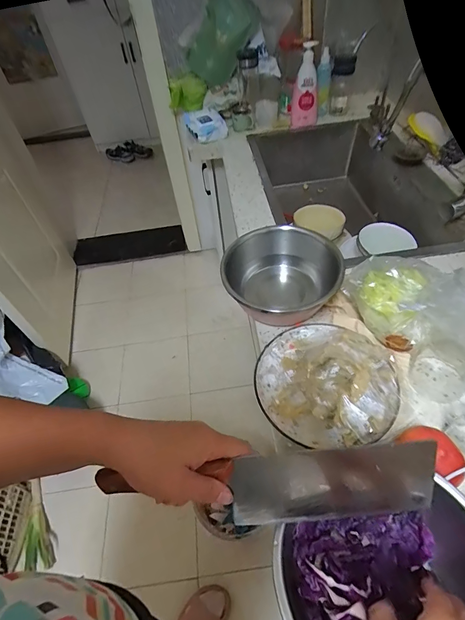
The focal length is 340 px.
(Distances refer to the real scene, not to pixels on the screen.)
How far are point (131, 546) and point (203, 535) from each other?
245mm

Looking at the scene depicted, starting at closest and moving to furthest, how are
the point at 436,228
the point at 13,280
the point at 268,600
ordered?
the point at 436,228
the point at 268,600
the point at 13,280

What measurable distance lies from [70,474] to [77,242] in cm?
140.2

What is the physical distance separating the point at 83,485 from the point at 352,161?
4.985 feet

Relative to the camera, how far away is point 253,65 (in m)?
1.061

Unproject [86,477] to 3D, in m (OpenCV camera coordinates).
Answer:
(-0.530, 0.607, 1.215)

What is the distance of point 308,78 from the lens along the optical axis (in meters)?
1.045

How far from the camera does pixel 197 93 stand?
4.058ft

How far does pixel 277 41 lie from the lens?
1198 millimetres

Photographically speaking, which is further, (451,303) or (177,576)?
(177,576)

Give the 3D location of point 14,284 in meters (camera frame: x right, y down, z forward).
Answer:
(-0.899, -0.105, 1.384)

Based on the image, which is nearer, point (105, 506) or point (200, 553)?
point (200, 553)

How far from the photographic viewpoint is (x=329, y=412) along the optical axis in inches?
18.10

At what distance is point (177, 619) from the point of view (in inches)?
37.38

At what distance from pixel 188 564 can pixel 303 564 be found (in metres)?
0.879

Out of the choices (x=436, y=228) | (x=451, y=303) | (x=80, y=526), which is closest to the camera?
(x=451, y=303)

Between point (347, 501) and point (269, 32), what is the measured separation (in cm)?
144.4

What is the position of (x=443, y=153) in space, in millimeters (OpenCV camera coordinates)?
(444, -328, 704)

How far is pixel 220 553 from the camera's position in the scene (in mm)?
1046

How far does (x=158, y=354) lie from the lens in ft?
5.053

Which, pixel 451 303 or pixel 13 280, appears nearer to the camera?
pixel 451 303

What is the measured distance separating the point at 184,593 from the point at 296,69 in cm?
163.5

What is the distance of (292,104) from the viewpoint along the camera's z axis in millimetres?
1110
